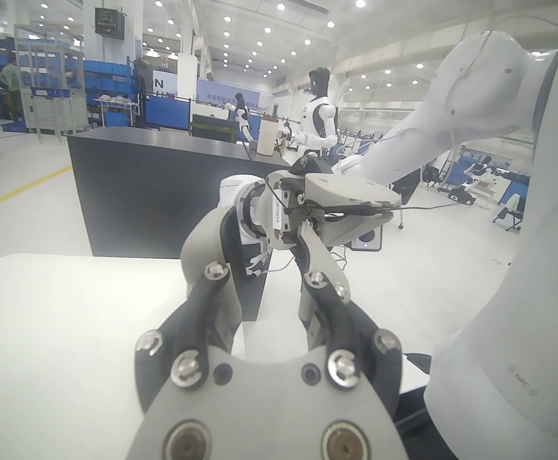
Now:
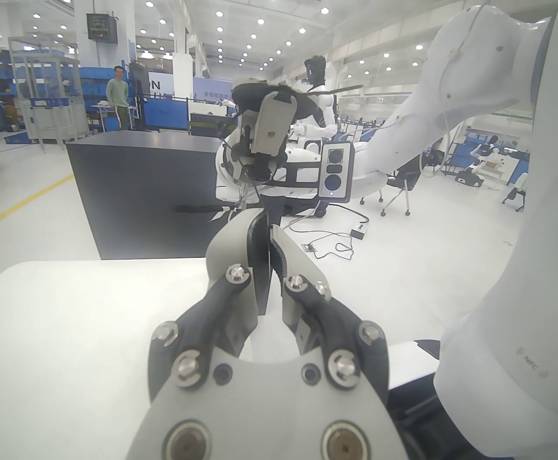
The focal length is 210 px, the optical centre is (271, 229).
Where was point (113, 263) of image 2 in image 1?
[106, 260]
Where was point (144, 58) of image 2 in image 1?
[150, 56]
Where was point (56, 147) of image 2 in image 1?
[54, 138]
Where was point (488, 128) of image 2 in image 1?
[482, 149]
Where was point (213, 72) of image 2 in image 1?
[217, 75]
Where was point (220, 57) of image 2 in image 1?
[225, 61]
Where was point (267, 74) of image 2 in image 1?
[270, 82]
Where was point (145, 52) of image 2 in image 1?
[151, 50]
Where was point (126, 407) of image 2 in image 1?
[113, 410]
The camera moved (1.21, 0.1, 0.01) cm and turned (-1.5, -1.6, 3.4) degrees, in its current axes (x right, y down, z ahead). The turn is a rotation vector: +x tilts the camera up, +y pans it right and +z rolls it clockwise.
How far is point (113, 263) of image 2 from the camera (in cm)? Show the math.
Same point in image 1: (106, 260)
Lens distortion: too large to triangulate
Estimated depth ≈ 54.9 cm
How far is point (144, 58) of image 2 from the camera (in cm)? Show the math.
Same point in image 1: (150, 56)
Lens distortion: too large to triangulate
Estimated depth ≈ 552.0 cm
